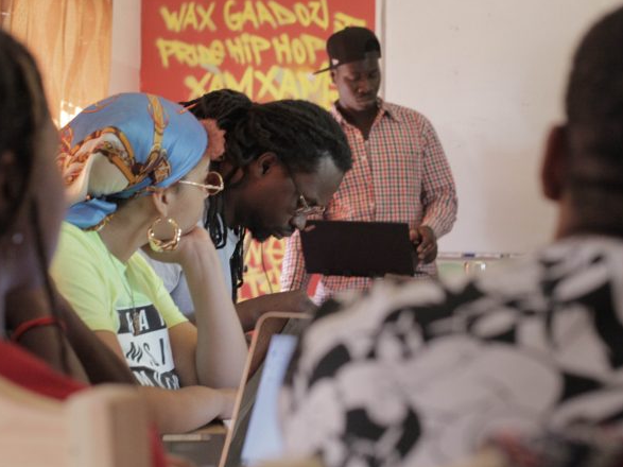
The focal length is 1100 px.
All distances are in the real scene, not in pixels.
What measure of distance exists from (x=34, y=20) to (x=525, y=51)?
189cm

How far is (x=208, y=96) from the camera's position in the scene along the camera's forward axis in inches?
103

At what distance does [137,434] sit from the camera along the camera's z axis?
2.15ft

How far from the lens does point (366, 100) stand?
3.88 metres

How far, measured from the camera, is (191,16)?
4508 mm

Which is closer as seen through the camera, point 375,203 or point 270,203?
point 270,203

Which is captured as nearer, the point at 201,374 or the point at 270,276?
the point at 201,374

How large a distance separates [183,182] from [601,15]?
1.14 m

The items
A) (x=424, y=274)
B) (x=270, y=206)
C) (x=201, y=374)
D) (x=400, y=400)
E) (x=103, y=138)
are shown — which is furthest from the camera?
(x=424, y=274)

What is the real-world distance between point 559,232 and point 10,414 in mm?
393

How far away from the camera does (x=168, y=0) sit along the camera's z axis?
4.52 meters

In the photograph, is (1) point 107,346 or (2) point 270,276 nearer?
(1) point 107,346

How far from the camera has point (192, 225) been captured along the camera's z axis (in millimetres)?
1912

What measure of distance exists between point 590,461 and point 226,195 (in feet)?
6.30

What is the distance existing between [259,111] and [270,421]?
4.10ft

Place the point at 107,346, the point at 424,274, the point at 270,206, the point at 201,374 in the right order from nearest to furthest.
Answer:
the point at 107,346 → the point at 201,374 → the point at 270,206 → the point at 424,274

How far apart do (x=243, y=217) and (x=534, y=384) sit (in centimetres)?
181

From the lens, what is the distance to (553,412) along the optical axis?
0.67 meters

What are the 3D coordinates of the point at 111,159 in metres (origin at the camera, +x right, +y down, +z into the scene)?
(-0.31, -0.11, 1.69)

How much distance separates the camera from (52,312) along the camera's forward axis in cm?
100

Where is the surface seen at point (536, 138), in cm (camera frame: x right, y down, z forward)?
(87, -37, 423)

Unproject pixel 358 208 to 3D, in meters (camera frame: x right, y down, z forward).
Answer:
(0.17, -0.09, 3.90)

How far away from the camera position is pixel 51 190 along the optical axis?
0.92 meters
